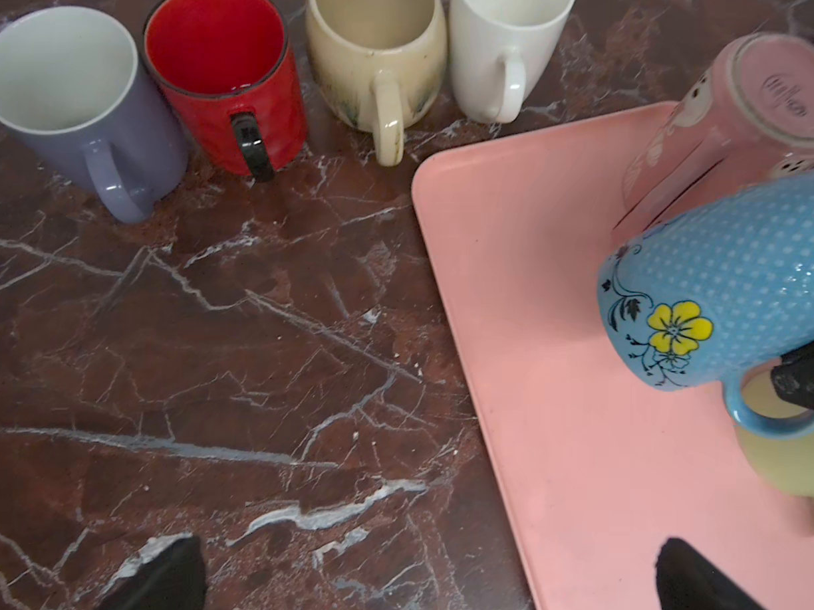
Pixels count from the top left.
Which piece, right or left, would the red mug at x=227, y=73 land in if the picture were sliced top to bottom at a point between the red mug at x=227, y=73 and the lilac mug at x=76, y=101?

right

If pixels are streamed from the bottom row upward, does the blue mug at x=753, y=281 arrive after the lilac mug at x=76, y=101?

no

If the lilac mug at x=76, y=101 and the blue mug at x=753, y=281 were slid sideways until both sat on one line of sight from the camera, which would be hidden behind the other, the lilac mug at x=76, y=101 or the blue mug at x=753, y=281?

the lilac mug

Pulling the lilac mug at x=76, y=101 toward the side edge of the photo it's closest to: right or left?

left

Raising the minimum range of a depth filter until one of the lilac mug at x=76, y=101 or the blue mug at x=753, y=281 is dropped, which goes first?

the blue mug

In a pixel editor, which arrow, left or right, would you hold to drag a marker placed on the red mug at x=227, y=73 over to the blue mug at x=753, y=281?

right

